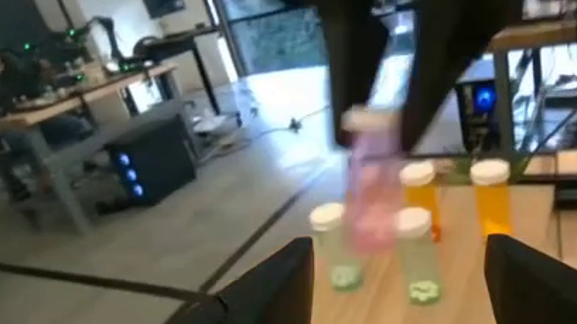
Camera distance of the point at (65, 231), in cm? About 338.5 cm.
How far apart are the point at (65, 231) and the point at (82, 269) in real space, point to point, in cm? About 71.0 cm.
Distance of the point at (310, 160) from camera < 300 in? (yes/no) Yes.
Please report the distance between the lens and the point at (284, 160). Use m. About 3.500 m.
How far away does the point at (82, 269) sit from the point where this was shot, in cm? About 278.5 cm.
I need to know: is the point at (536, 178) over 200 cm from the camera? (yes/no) No.
